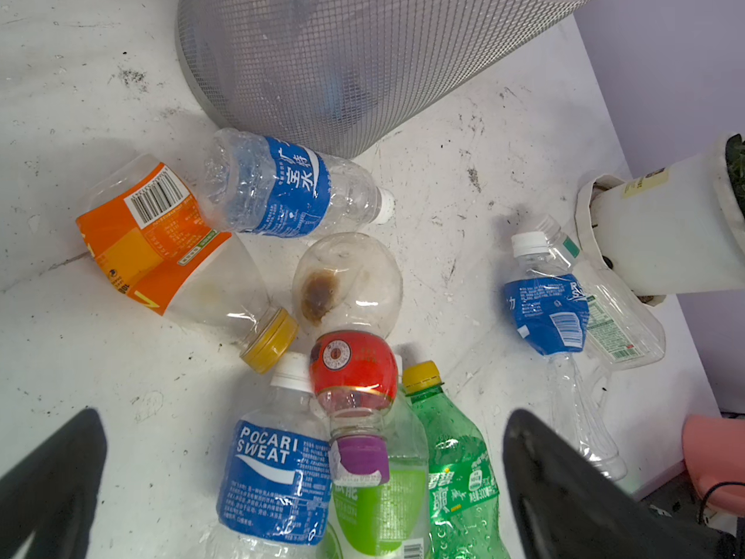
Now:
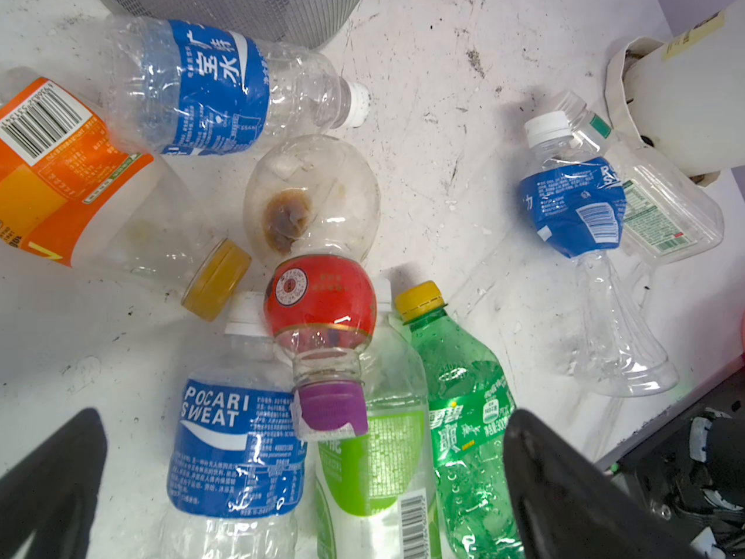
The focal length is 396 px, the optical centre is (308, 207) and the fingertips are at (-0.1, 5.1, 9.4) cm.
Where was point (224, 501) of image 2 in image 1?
[273, 526]
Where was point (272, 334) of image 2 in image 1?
[315, 391]
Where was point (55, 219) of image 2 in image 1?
[155, 274]
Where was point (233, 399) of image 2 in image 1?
[285, 441]
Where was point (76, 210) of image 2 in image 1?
[172, 269]
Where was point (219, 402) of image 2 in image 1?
[273, 442]
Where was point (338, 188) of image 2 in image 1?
[363, 273]
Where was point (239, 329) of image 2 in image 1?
[285, 383]
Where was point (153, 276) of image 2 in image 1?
[214, 329]
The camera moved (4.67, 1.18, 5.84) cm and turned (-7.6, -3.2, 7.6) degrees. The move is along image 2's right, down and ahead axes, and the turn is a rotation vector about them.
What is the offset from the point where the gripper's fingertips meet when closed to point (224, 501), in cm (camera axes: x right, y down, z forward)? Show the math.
Match in image 1: (273, 526)
Lens distortion: small
Corrected for the turn = (273, 526) rotated by (7.6, 3.2, -7.6) degrees = (333, 448)
Disparity in x = 333 - 224 = 109 px
Pixels from centre = 333 - 308 = 25 px
Depth = (focal length * move right - pixels from centre * move ahead) / disparity = (396 * 4.67 - 25 * 5.84) / 109 = (1849.32 - 146) / 109 = 1703.32 / 109 = 15.6 cm
Right of the camera: about -3.3 cm
Down from the camera: about 10.9 cm
From the fingertips = (right, down, depth) - fingertips = (-3.3, 10.9, 15.6) - (-0.1, 5.1, 9.4) = (-3.2, 5.8, 6.2) cm
If I closed now, would that point be between the fingertips? no
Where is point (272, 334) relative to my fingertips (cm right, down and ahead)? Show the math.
Match in image 1: (315, 391)
Lens distortion: small
Corrected for the turn = (315, 391) rotated by (7.6, 3.2, -7.6) degrees = (356, 327)
Disparity in x = 356 - 272 = 84 px
Pixels from centre = 356 - 308 = 48 px
Depth = (focal length * move right - pixels from centre * move ahead) / disparity = (396 * 4.67 - 48 * 5.84) / 84 = (1849.32 - 280.32) / 84 = 1569 / 84 = 18.7 cm
Right of the camera: about -1.7 cm
Down from the camera: about 5.6 cm
From the fingertips = (right, down, depth) - fingertips = (-1.7, 5.6, 18.7) - (-0.1, 5.1, 9.4) = (-1.6, 0.5, 9.3) cm
If I closed now, would that point be between the fingertips? no
